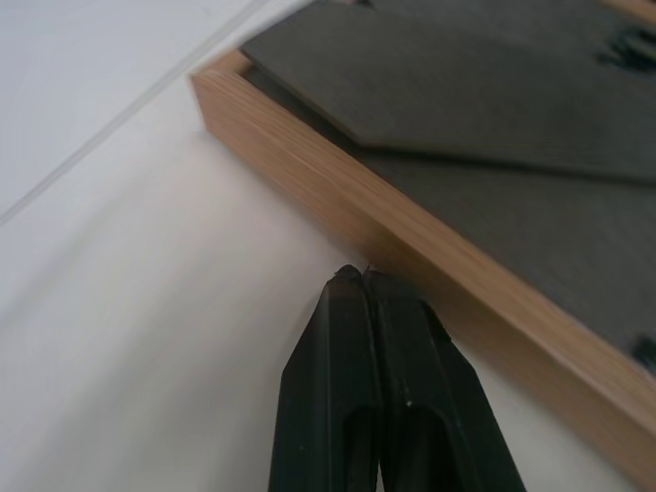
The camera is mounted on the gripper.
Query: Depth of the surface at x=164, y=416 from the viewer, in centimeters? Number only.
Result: 9.2
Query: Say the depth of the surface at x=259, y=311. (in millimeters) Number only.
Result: 104
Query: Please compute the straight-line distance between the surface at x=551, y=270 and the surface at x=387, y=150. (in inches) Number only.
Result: 1.8
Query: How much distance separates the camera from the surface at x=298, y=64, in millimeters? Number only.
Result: 102
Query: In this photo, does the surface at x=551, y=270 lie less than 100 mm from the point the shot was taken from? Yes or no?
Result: yes
